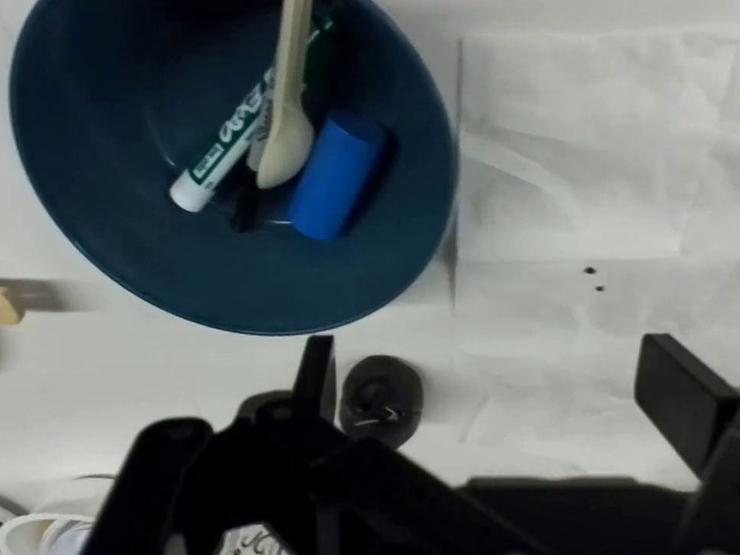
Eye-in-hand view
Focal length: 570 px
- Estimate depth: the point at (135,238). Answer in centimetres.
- 28.9cm.
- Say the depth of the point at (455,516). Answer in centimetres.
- 7.8cm.
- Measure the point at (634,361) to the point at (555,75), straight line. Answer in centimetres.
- 20.5cm.
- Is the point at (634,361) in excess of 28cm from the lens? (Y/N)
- Y.
